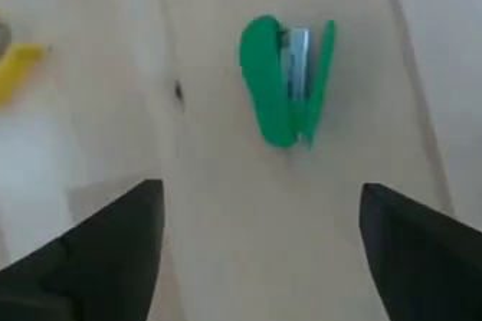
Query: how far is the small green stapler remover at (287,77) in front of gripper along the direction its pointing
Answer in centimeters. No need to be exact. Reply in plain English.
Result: Moving straight along its axis, the tool tip reaches the level of the small green stapler remover at (287,77) after 4 centimeters.
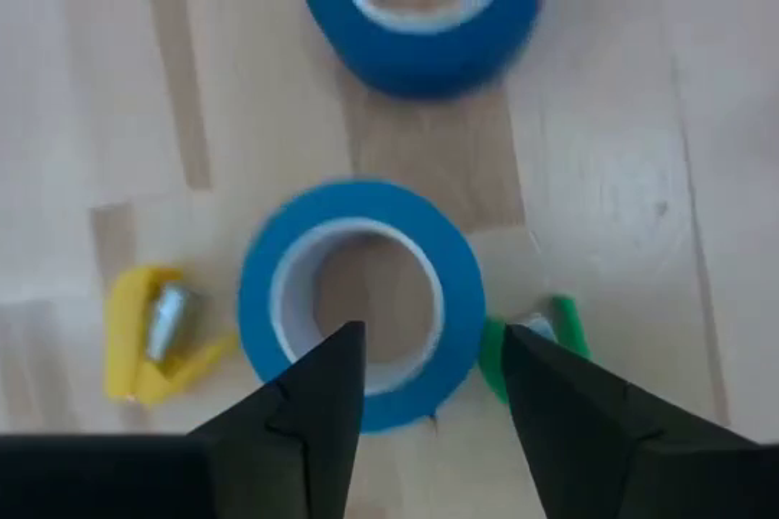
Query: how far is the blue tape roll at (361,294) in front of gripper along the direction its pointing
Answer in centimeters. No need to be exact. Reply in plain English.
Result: Moving straight along its axis, the tool tip reaches the level of the blue tape roll at (361,294) after 3 centimeters.
